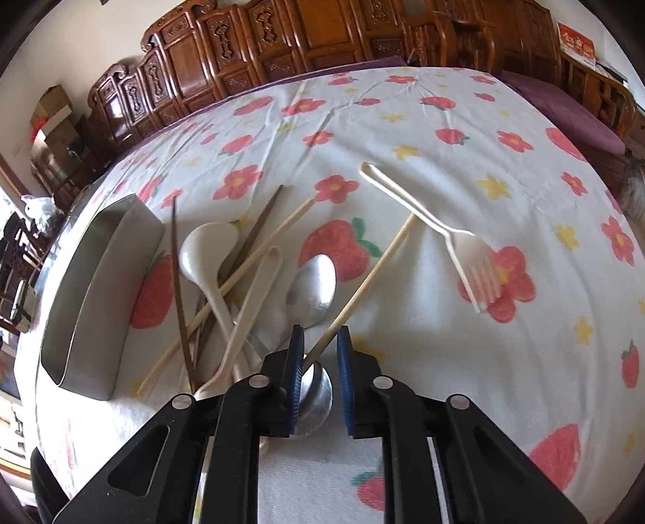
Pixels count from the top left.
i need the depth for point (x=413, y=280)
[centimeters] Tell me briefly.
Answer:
The camera sees point (x=413, y=280) at a depth of 13.8 cm.
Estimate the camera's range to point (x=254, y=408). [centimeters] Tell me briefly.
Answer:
Point (x=254, y=408) is at a depth of 6.4 cm.
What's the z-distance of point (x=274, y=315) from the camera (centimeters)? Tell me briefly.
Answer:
From where the picture was taken, point (x=274, y=315) is about 14.7 cm away.
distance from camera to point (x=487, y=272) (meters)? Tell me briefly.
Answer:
In this image, the depth of point (x=487, y=272) is roughly 0.115 m.
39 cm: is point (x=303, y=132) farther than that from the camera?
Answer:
No
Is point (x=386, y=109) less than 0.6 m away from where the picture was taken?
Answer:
Yes
